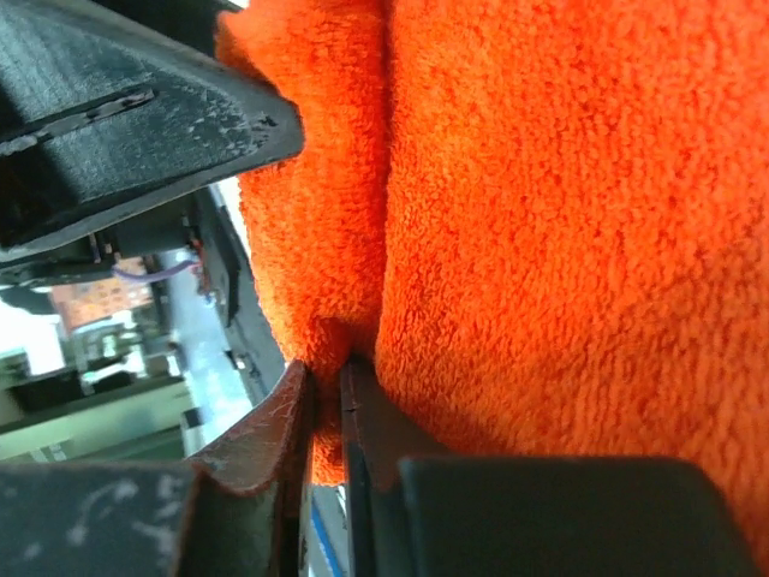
Input: How far are the fingers' ends from the orange-red towel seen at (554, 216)?
A) 54 millimeters B) 79 millimeters
Output: B)
